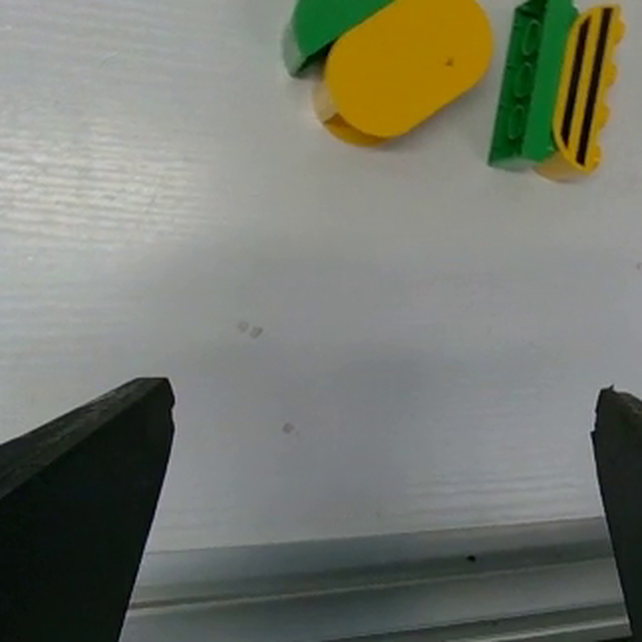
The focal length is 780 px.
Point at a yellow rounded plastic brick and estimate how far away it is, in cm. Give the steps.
Location: (416, 56)
Edge pixels: (322, 118), (481, 12)
Size in the image = √((481 - 322)² + (118 - 12)²) = 191 px
Physical size ≈ 6.6 cm
Distance from the camera = focal length × physical size / size in the image = 780 × 6.6 / 191 = 27.0 cm
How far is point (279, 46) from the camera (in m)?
0.283
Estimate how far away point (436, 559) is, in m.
0.322
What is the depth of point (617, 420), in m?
0.133
